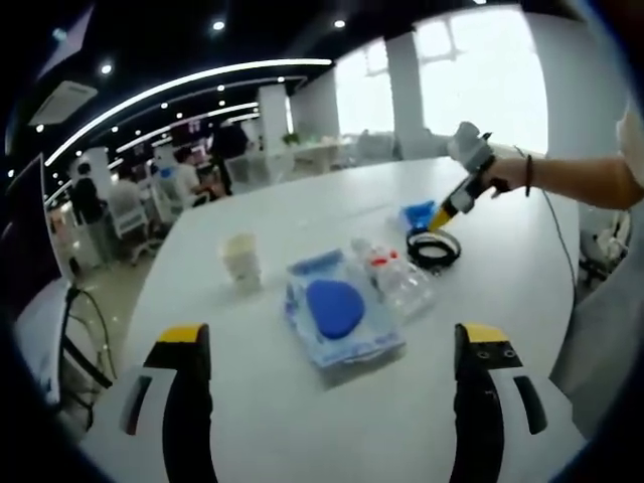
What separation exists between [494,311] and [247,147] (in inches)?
102.49

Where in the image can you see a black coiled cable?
(434,247)

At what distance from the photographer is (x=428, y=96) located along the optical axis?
2.16m

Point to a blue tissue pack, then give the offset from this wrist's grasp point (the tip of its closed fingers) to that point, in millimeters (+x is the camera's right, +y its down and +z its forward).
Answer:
(417, 213), offset (213, -103, 365)

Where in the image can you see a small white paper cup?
(242, 259)

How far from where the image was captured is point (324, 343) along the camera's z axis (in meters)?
0.23

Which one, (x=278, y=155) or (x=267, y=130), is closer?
(x=278, y=155)

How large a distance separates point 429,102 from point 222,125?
8.576 ft

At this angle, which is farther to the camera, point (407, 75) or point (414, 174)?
point (407, 75)

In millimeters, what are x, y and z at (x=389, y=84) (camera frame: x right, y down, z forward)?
(927, -2363, 2627)

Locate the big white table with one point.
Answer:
(302, 423)

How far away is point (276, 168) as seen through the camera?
2766 millimetres

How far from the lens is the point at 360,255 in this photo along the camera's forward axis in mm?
356

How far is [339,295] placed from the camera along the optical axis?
300 mm

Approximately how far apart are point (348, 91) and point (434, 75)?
7.020 ft

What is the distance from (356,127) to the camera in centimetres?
385.0

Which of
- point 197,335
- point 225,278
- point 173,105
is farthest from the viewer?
point 173,105

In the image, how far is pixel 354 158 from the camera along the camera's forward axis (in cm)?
260.2

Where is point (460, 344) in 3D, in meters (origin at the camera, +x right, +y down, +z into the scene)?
(0.063, 0.053, 0.080)

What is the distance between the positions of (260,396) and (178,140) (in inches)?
126.36

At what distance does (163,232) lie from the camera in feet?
8.06
